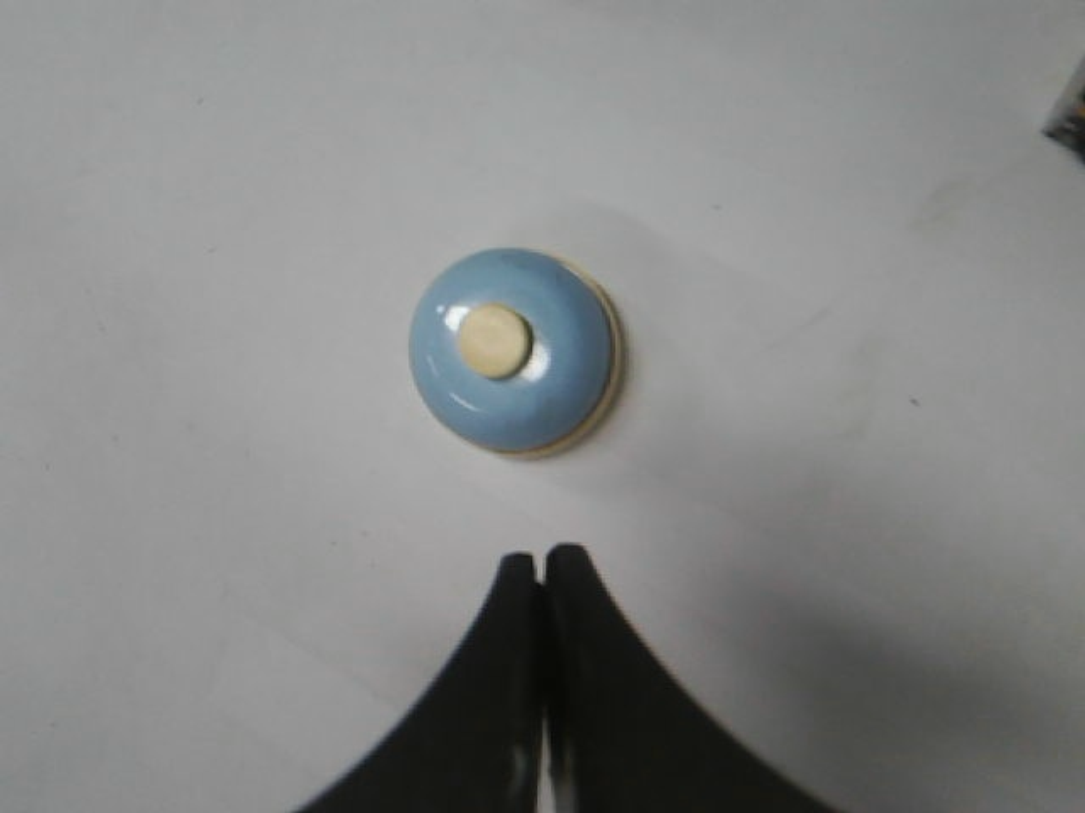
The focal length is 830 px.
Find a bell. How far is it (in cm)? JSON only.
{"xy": [512, 354], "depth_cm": 23.3}
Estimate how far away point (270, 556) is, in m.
0.28
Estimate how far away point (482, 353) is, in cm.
23.4
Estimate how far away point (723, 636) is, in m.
0.25
